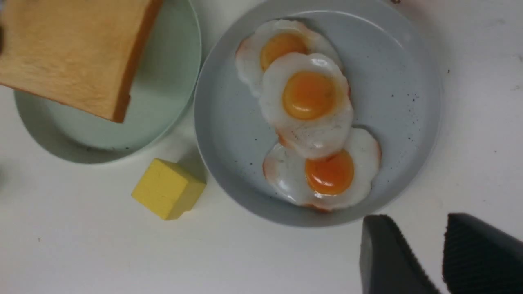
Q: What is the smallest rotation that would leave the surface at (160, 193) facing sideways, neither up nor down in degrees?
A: around 89 degrees
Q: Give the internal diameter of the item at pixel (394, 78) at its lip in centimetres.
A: around 18 cm
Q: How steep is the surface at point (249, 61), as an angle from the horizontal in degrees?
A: around 6 degrees
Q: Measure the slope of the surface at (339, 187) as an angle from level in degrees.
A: around 20 degrees
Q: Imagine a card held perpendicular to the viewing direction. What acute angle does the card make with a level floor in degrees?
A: around 17 degrees
